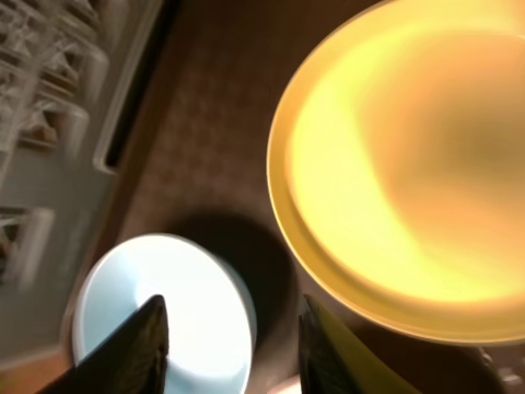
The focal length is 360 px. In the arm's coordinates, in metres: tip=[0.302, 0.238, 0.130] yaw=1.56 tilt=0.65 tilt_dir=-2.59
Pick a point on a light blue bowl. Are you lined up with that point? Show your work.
Light blue bowl: pixel (158, 264)
Spot straight below the gripper: (307, 276)
Error right in the picture: about -0.108 m
Error up in the picture: about 0.003 m
Picture right, in the arm's axes = (cos(yaw), sin(yaw)) = (cos(1.56), sin(1.56)) = (0.011, 1.000)
Picture up, in the arm's axes = (-sin(yaw), cos(yaw)) = (-1.000, 0.011)
Move = error right * picture right + error up * picture up = -0.108 * (0.011, 1.000) + 0.003 * (-1.000, 0.011) = (-0.004, -0.108) m
Target = tip + move = (0.302, 0.238) + (-0.004, -0.108) = (0.298, 0.130) m
Length of the move = sqrt((-0.004)^2 + (-0.108)^2) = 0.108 m
Lined up (within 0.02 m)? 0.108 >= 0.02, so no
